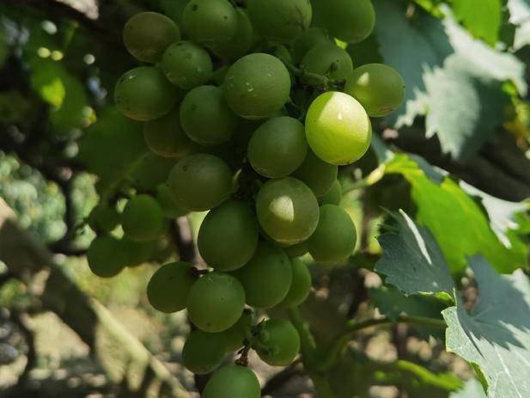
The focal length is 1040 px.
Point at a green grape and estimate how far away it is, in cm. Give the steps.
Location: (338, 128)
Opposite edges: (324, 93), (351, 162)
Span in the image = √((351 − 324)² + (162 − 93)²) = 74 px
Actual span ≈ 2.1 cm
Distance from the camera = focal length × actual span / span in the image = 1040 × 2.1 / 74 = 29.5 cm
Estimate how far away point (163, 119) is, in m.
0.310
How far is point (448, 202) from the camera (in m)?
0.412
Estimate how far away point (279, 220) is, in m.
0.282
